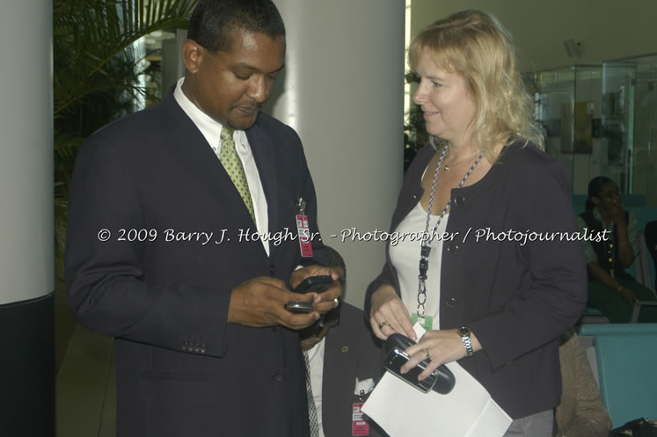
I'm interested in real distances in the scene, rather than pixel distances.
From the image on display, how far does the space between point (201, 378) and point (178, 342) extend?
11cm

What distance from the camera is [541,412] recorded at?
2.07 metres

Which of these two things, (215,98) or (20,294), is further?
(20,294)

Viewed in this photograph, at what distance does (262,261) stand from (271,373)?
245 millimetres

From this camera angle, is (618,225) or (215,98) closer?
(215,98)

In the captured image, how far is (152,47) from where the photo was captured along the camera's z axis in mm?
36384

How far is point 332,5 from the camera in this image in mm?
4267

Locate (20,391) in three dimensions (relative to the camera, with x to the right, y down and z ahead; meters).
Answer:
(-1.01, 0.57, 3.02)

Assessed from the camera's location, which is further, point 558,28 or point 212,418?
point 558,28

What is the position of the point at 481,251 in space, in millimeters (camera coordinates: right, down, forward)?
(347, 76, 2048)

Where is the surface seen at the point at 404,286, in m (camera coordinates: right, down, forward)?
(0.19, 0.17, 2.24)

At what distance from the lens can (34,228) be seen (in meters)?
3.04

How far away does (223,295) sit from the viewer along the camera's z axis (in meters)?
1.85

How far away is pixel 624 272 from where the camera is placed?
766cm

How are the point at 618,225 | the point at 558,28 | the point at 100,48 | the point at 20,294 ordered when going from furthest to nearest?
1. the point at 558,28
2. the point at 618,225
3. the point at 100,48
4. the point at 20,294

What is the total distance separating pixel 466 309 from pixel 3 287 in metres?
1.61

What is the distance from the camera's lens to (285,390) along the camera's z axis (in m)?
2.00

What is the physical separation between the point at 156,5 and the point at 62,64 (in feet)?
2.49

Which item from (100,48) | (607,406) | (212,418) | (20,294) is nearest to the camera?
(212,418)

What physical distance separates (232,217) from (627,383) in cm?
234

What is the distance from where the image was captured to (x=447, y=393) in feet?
6.73

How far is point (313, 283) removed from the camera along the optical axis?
1865 millimetres

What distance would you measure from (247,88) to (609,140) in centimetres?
1254
